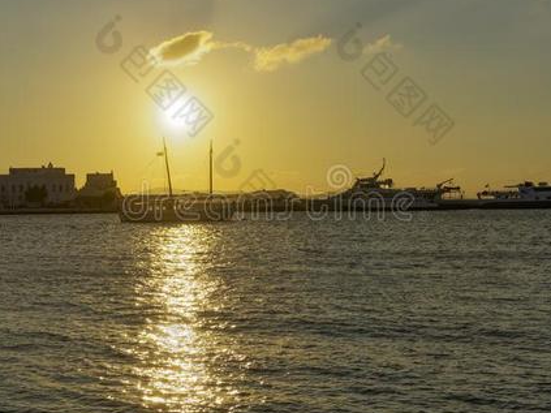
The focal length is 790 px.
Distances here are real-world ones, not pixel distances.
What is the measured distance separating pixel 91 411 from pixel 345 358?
8.74 metres

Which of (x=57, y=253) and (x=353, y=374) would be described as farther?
(x=57, y=253)

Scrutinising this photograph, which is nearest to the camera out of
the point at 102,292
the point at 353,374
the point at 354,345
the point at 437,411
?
the point at 437,411

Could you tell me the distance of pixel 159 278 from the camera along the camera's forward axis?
5316cm

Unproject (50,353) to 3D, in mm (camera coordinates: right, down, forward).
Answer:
(-7532, 4920, 26491)

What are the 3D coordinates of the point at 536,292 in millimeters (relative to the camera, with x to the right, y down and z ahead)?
(13782, 4548, 42067)

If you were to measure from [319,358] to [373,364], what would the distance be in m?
1.86

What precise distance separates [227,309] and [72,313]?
7.11m

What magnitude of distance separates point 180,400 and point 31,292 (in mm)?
26594

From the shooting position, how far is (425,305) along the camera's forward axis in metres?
37.0

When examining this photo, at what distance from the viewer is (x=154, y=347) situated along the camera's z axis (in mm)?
27625

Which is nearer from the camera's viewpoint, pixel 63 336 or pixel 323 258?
pixel 63 336

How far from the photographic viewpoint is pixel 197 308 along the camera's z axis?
38.1m

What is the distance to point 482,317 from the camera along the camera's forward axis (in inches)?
1316

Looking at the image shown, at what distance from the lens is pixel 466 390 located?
823 inches

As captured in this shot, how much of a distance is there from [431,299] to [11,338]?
20.2 meters

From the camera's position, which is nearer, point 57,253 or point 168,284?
point 168,284

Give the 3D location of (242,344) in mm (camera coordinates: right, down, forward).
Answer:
(-1150, 4871, 28007)

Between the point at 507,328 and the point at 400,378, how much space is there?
32.3ft

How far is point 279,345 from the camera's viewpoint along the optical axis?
27.6m

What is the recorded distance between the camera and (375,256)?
71.2 m

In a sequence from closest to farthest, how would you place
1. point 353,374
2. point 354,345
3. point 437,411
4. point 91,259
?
point 437,411
point 353,374
point 354,345
point 91,259

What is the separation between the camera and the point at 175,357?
25.8 meters
